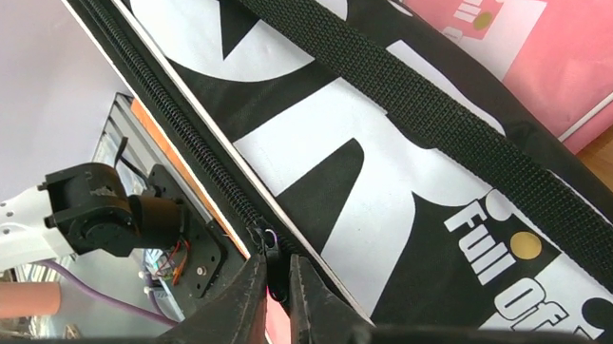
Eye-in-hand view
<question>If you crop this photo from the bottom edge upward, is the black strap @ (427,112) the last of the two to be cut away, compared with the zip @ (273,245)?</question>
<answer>yes</answer>
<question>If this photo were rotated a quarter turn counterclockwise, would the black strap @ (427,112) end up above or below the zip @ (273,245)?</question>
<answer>above</answer>
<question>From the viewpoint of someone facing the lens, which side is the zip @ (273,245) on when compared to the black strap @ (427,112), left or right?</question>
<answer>right</answer>
